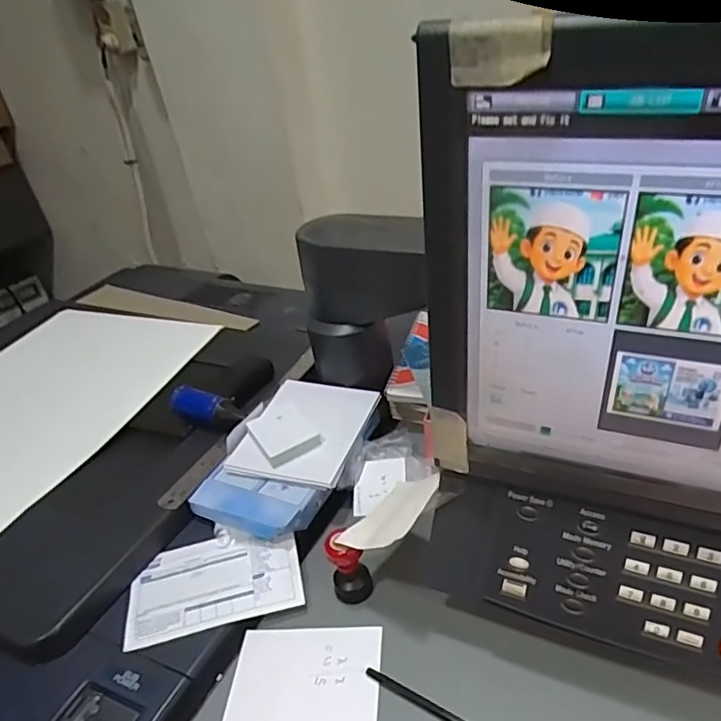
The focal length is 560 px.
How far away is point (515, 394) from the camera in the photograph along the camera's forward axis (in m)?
0.37

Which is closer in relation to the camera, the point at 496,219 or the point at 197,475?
the point at 496,219

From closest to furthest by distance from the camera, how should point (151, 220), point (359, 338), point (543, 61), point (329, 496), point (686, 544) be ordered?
point (543, 61) < point (686, 544) < point (329, 496) < point (359, 338) < point (151, 220)

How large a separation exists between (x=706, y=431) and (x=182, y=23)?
1.38m

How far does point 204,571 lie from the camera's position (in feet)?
1.82

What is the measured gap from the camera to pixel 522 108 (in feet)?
0.97

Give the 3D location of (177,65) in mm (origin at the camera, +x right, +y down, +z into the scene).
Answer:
(-392, -635, 1393)

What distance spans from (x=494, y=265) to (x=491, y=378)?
0.08 metres

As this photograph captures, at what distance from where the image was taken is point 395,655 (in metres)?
0.47

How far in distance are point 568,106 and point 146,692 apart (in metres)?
0.53

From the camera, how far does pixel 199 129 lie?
144.3 cm

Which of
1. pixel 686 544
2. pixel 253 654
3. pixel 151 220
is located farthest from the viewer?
pixel 151 220

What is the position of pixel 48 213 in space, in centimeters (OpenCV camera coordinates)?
(-106.4, -48.0, 215.7)

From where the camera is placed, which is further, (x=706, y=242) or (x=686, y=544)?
(x=686, y=544)

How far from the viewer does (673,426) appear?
1.085 feet

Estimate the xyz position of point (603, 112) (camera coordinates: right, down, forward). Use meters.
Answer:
(0.119, -0.117, 0.280)

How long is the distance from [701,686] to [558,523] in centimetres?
18.9

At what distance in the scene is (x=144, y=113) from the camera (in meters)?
1.70

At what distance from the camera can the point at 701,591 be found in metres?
0.35

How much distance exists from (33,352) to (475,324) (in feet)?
2.87

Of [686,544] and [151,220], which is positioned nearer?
[686,544]

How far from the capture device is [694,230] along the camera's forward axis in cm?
28.0

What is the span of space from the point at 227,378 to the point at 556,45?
0.56m
